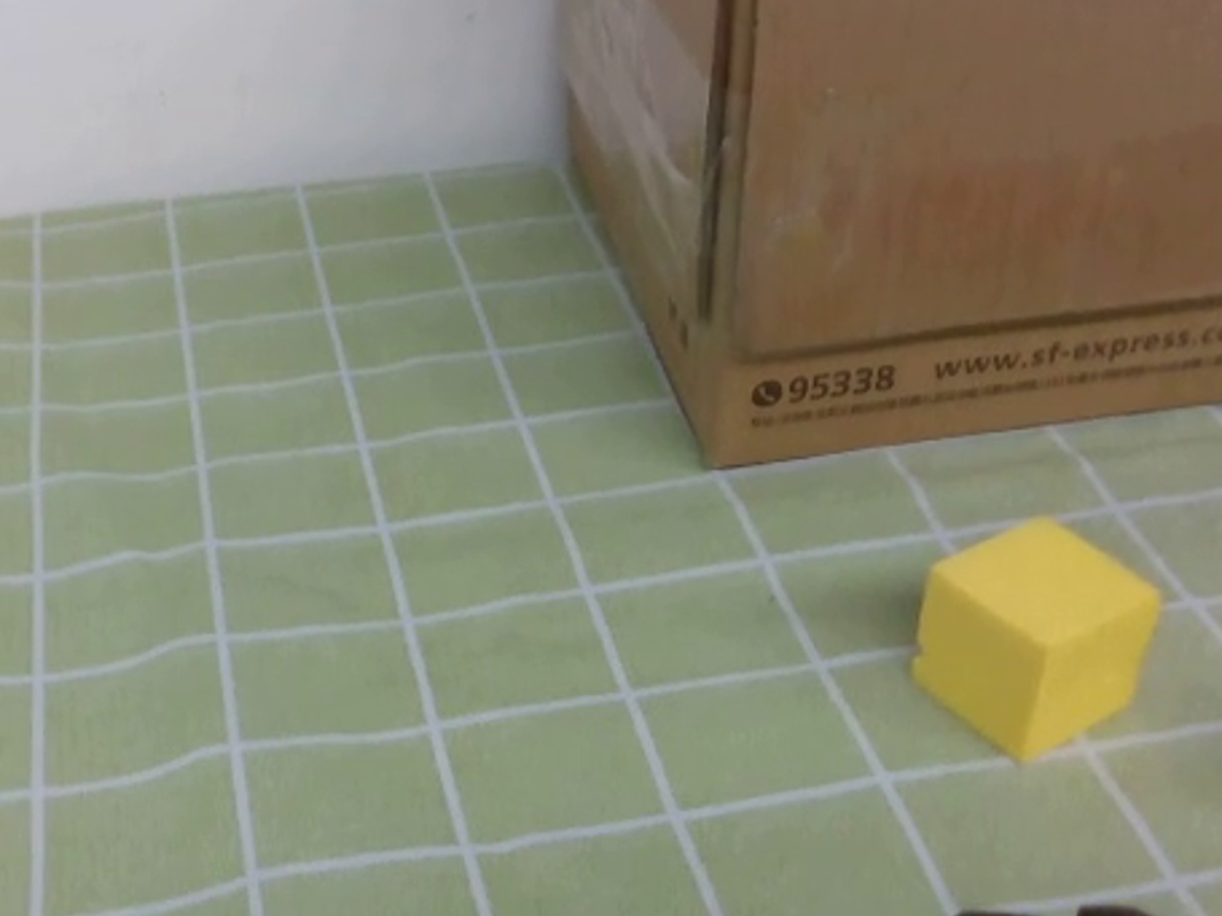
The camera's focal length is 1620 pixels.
Is the yellow cube small enough across to fit a 4.4 cm opening? Write 1 for yes and 0 for no.
0
Compute the depth of the brown box in camera coordinates. Report lengths in centimetres. Leave out the unit.
41.1
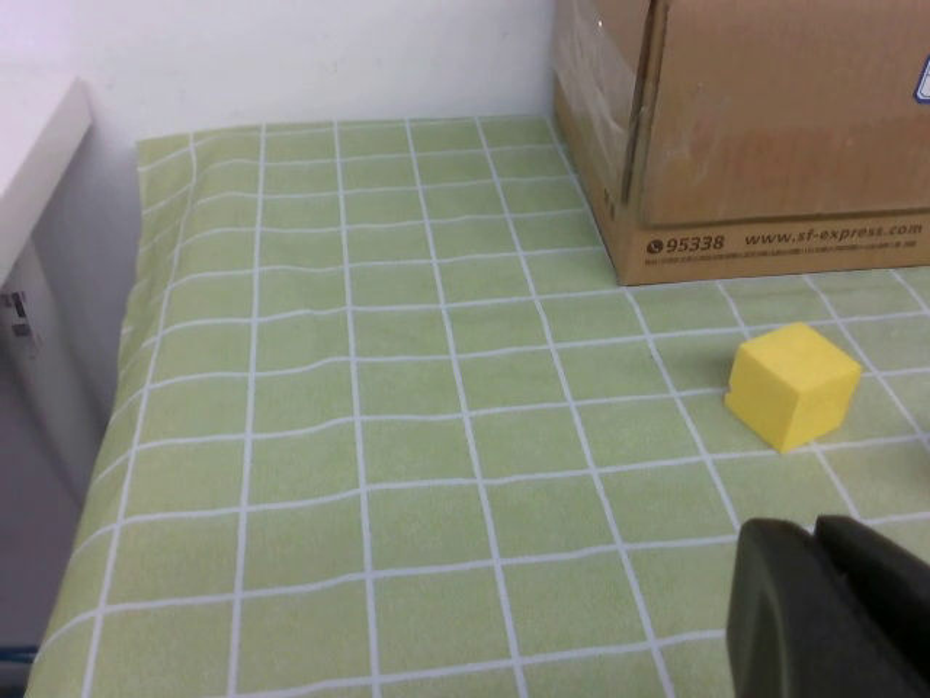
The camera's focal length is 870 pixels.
Compute the depth of the brown box in camera coordinates. Report lengths in centimetres. Leave out the unit.
41.0
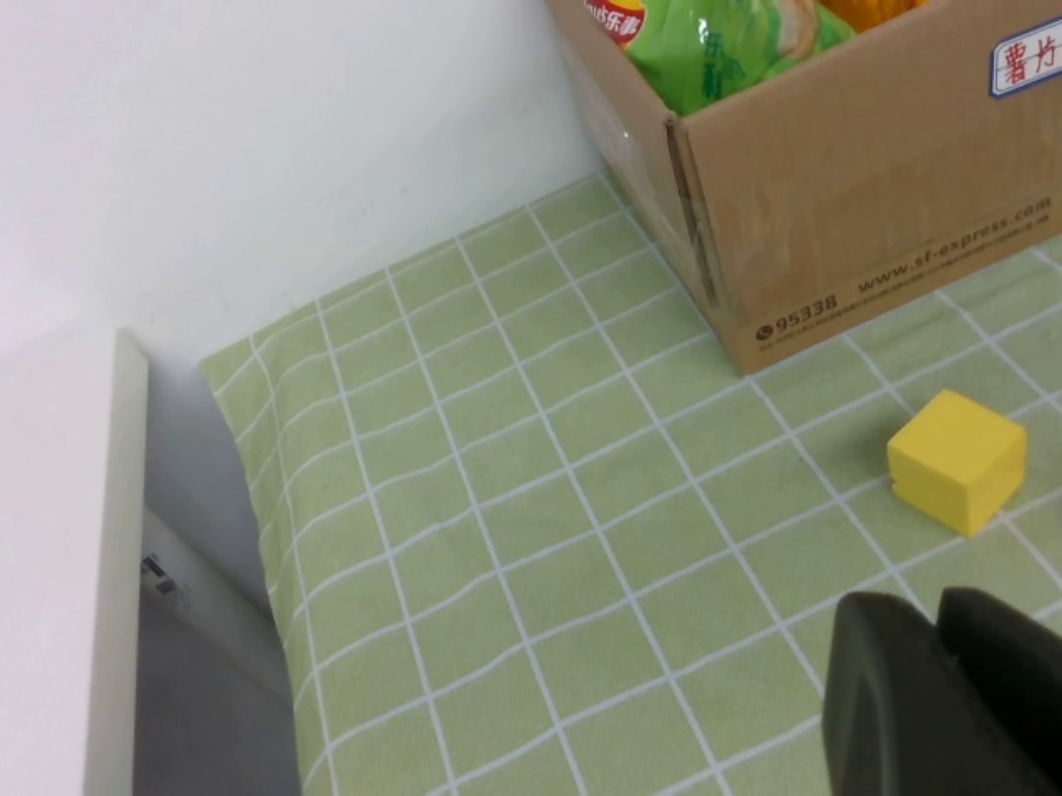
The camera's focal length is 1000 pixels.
Compute the depth of the brown box in camera coordinates. Report lengths in centimetres. Leave out the unit.
41.6
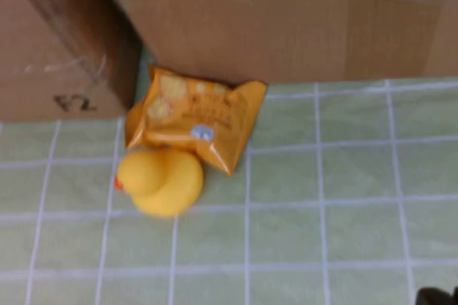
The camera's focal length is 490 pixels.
Compute the depth of the yellow snack packet in camera coordinates. Report lengths in centimetres. Leave out the unit.
32.9
